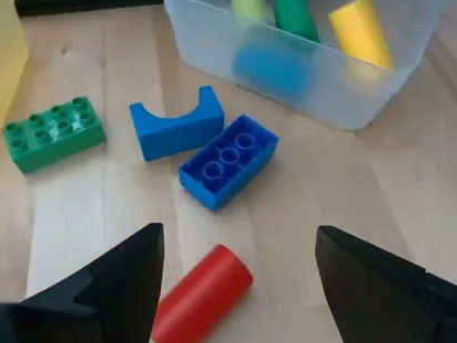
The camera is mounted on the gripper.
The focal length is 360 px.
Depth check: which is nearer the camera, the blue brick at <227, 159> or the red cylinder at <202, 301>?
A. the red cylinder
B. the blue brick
A

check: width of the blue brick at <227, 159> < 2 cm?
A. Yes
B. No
B

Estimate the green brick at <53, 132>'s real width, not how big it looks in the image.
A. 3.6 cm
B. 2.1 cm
A

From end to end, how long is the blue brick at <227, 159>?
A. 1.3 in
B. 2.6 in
B

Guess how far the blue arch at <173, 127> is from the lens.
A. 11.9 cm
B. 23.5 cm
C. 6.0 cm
B

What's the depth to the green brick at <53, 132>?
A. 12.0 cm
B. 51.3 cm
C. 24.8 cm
C

